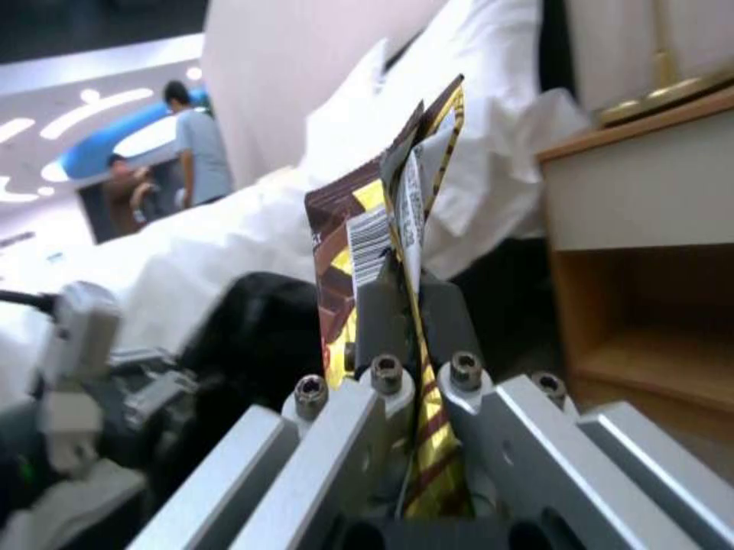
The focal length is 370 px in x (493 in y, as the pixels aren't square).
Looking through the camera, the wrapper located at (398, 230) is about 12.9 centimeters away.
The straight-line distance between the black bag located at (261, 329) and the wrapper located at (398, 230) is 24.2 centimeters.
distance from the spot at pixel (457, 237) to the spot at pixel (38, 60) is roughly 492.6 centimeters
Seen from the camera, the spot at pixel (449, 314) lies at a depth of 11.6 centimeters.
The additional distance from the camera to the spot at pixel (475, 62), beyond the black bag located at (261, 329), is 60.9 centimeters.
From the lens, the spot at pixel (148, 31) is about 415.0 centimeters away.
